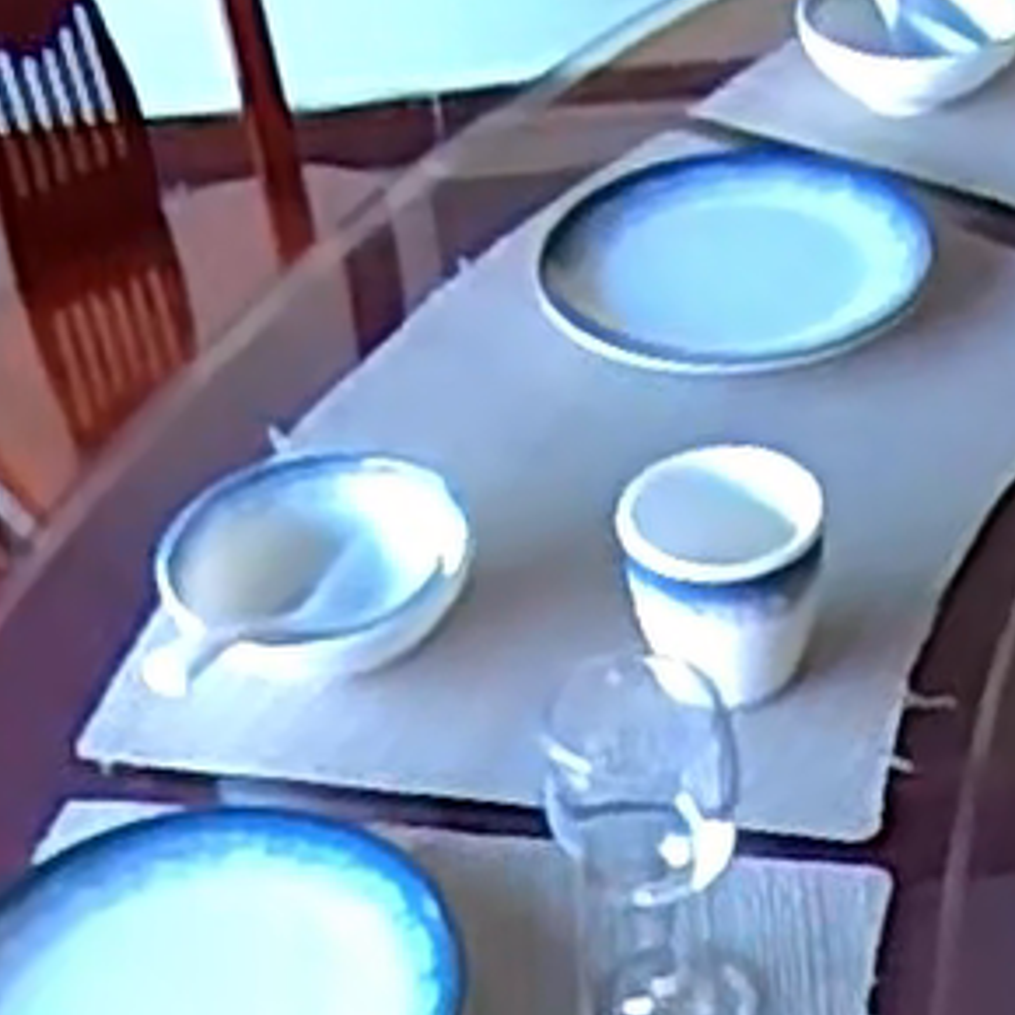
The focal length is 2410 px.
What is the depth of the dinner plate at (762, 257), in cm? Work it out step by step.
Edge pixels: (538, 257), (934, 257)
True size: about 18.3 cm
Apparent size = 934 - 538 = 396 px
Distance = focal length * true size / apparent size = 2410 * 18.3 / 396 = 111.4 cm
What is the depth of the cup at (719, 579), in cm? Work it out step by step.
Edge pixels: (736, 444), (736, 714)
True size: about 9.8 cm
Apparent size = 714 - 444 = 270 px
Distance = focal length * true size / apparent size = 2410 * 9.8 / 270 = 87.5 cm
